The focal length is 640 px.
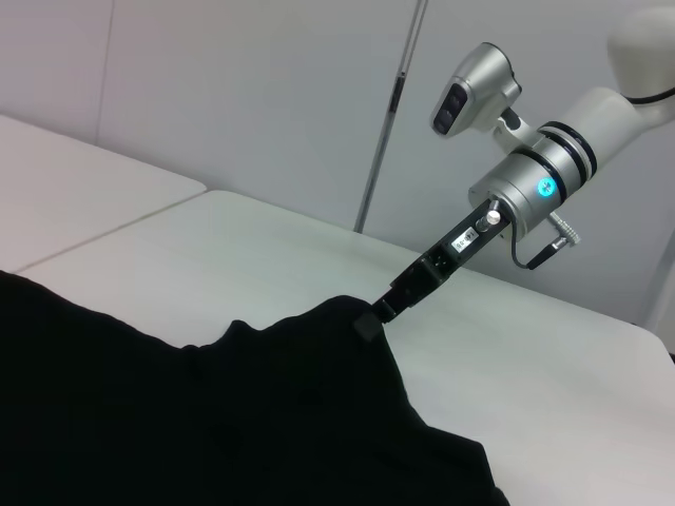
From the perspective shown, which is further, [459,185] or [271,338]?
[459,185]

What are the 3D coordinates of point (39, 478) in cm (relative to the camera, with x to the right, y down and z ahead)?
(-14.4, 11.0, 32.1)

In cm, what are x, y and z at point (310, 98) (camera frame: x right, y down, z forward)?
(-2.5, -19.6, 79.7)

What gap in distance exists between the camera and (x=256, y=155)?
83.4 centimetres

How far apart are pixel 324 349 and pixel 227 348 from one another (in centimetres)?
7.6

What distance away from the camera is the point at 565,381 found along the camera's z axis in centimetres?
57.8

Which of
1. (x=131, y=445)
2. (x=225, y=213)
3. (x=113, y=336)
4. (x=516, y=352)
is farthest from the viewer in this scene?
(x=225, y=213)

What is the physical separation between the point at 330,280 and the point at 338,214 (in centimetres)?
19.9

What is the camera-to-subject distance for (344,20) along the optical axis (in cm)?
76.0

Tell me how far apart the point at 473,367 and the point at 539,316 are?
0.622 ft

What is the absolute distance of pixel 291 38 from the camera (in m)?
0.779

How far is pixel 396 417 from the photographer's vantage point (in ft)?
1.447

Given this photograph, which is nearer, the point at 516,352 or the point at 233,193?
the point at 516,352

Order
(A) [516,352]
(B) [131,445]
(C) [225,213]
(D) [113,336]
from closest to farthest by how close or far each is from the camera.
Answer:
1. (B) [131,445]
2. (D) [113,336]
3. (A) [516,352]
4. (C) [225,213]

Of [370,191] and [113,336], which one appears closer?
[113,336]

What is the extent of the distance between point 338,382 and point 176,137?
50.4 centimetres

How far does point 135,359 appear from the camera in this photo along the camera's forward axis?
42.9 cm

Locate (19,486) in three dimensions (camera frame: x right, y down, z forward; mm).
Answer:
(-150, 111, 313)

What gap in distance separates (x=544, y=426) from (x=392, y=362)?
125mm

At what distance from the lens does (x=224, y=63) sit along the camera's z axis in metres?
0.805

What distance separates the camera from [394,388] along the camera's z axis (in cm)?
47.3

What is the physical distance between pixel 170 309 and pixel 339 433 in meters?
0.186

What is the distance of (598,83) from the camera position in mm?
736
